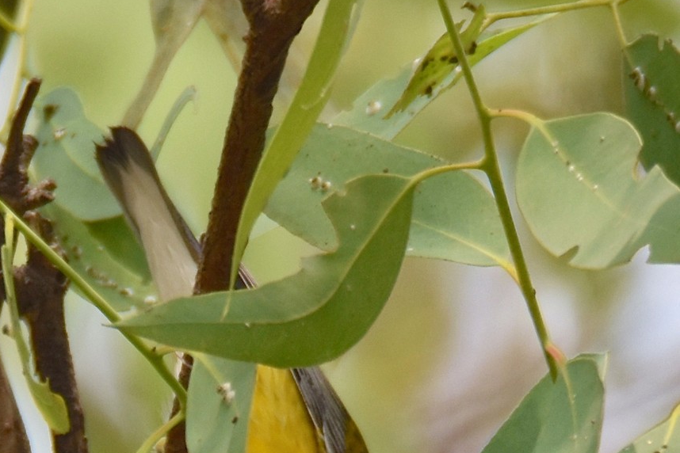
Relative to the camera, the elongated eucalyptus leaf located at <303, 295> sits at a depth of 355 mm.
